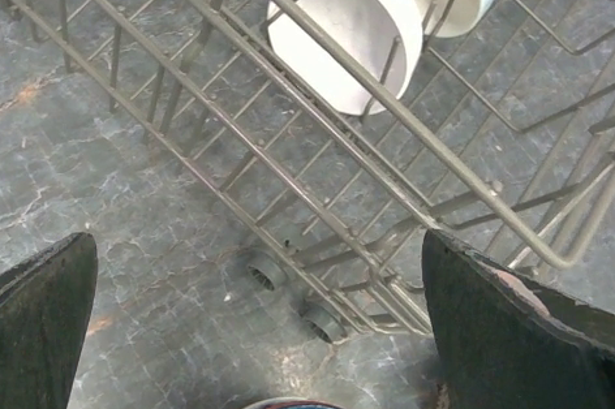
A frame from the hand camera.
fingertips to the bowl near (357, 21) ... 11.1 inches
distance from fingertips to the dish rack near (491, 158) ... 15.2 inches
